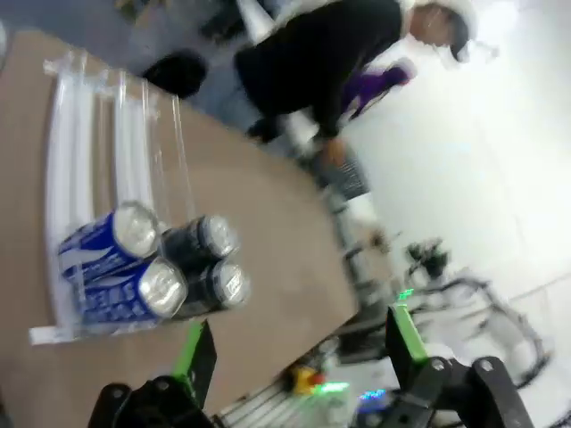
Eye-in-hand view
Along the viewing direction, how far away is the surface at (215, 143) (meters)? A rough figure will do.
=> 0.72 meters
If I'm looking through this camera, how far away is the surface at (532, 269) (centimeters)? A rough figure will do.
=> 330 centimeters
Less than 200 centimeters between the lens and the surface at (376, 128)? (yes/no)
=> No
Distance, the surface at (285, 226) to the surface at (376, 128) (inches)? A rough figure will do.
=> 150 inches
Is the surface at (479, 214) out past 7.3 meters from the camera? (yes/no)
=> No
